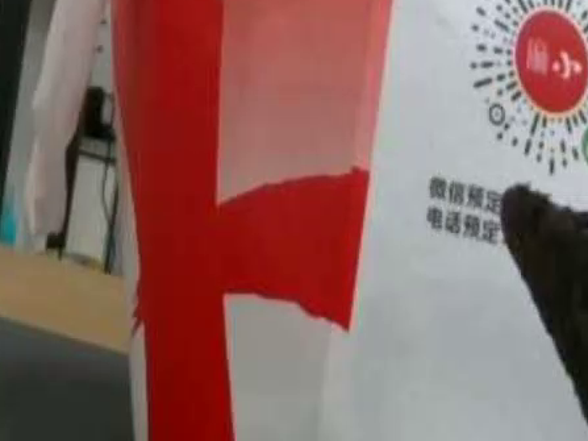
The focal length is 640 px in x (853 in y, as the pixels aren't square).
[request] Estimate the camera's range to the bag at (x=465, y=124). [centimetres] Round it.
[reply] 18 cm.
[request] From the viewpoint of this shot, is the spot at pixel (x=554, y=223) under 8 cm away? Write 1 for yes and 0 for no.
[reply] 0
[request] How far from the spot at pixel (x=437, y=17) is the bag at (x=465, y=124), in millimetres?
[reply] 23 mm.
